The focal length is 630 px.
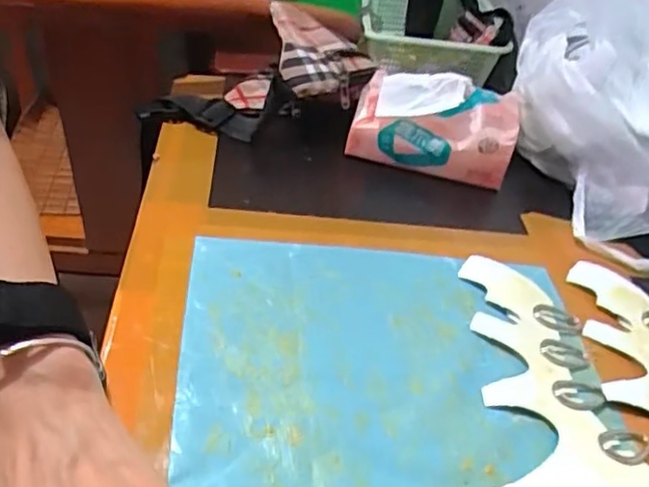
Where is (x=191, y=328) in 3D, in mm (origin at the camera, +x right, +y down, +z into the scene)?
(-82, 52, 373)

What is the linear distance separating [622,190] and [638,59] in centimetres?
11.0

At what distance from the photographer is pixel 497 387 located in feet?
1.240

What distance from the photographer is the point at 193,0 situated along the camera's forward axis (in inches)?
24.91

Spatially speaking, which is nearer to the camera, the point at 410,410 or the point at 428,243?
the point at 410,410

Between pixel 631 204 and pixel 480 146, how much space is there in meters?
0.118

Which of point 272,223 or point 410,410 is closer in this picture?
point 410,410

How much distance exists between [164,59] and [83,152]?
8.37 inches

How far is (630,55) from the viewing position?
58.0cm

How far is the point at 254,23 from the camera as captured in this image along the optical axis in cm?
65.0

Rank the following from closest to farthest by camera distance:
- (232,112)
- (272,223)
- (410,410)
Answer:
1. (410,410)
2. (272,223)
3. (232,112)

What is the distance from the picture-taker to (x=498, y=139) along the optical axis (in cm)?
55.8

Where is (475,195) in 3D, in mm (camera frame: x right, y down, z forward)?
(121, -36, 580)

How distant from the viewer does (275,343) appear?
376mm

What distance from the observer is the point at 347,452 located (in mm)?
314

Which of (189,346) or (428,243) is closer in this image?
(189,346)

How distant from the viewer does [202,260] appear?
0.432 metres

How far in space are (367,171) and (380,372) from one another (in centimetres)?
25.7

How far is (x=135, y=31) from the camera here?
63.6 centimetres

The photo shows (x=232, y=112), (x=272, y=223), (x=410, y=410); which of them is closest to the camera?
(x=410, y=410)

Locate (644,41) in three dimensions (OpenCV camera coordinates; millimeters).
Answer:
(249, -157, 603)

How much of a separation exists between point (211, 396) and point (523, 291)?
8.99 inches

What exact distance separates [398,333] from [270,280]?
9.0 centimetres
